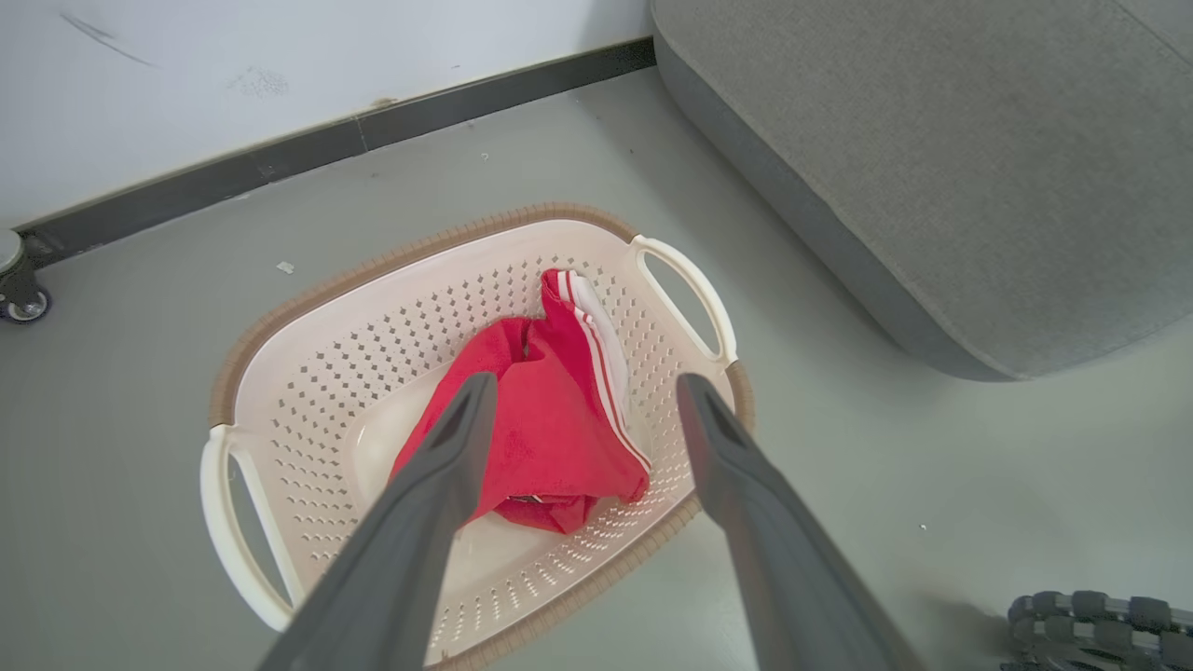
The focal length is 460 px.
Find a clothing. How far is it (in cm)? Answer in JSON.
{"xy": [546, 423], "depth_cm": 32.9}
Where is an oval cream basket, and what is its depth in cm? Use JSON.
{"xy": [390, 265], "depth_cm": 29.5}
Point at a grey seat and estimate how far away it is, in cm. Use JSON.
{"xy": [933, 168], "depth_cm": 35.6}
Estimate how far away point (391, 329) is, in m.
0.343
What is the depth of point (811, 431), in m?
0.475
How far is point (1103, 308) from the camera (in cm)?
31.1
